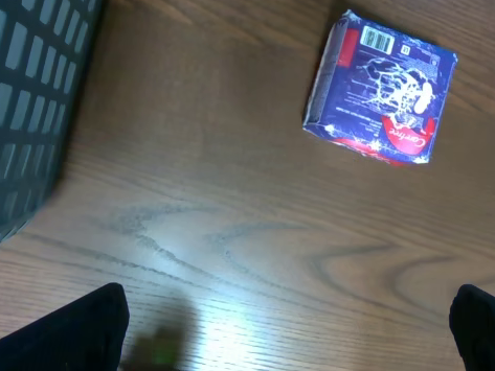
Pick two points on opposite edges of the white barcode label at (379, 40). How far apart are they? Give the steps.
Actual size ≈ 3.2 cm
Edges: (362, 34), (393, 45)
Apparent size = sqrt((393 - 362)^2 + (45 - 34)^2) = 33 px
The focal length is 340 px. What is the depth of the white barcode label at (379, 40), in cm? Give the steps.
Distance from the camera = focal length * actual size / apparent size = 340 * 3.2 / 33 = 33.0 cm
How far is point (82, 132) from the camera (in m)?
0.336
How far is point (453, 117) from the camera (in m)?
0.411
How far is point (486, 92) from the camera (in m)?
0.417
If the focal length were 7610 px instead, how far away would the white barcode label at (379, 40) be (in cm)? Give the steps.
Distance from the camera = focal length * actual size / apparent size = 7610 * 3.2 / 33 = 737.9 cm
